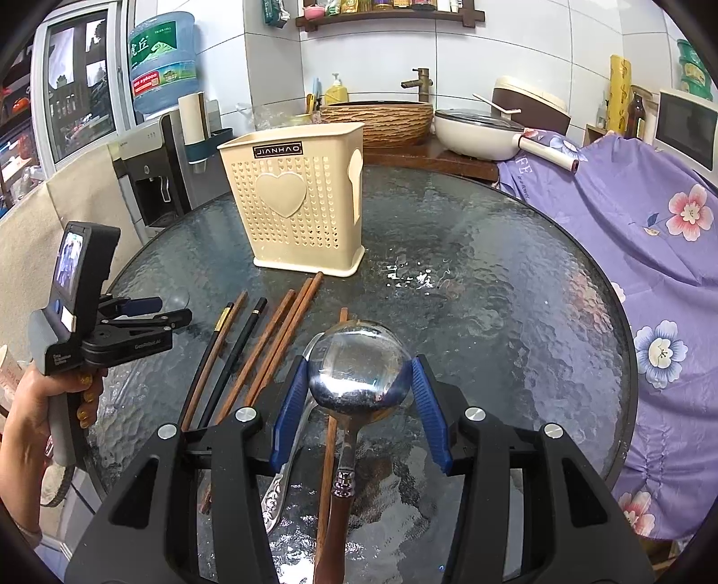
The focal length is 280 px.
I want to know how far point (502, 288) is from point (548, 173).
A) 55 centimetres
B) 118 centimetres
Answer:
A)
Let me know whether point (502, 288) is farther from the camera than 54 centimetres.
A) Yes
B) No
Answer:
B)
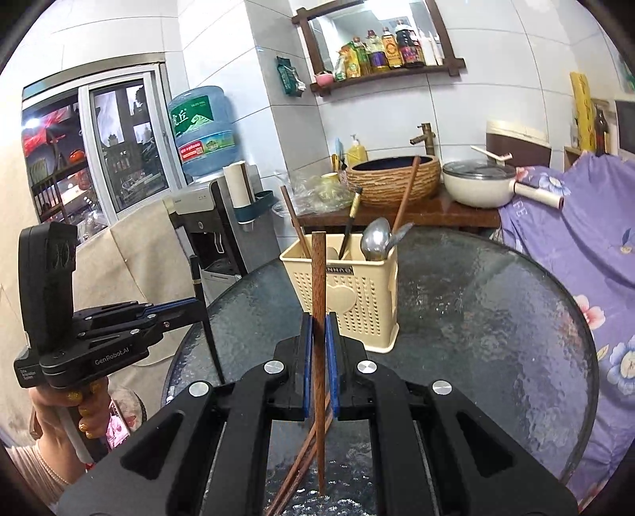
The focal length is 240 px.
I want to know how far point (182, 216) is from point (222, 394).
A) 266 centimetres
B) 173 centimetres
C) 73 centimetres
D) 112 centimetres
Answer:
D)
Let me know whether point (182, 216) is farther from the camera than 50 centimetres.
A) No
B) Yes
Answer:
B)
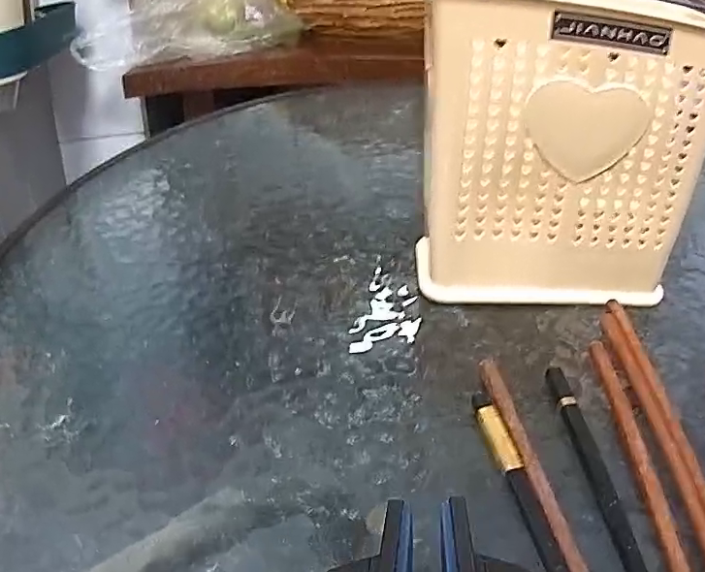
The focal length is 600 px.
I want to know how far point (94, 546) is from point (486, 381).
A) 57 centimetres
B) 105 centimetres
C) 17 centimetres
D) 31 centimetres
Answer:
C)
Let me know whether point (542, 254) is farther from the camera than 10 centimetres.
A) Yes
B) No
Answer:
A)
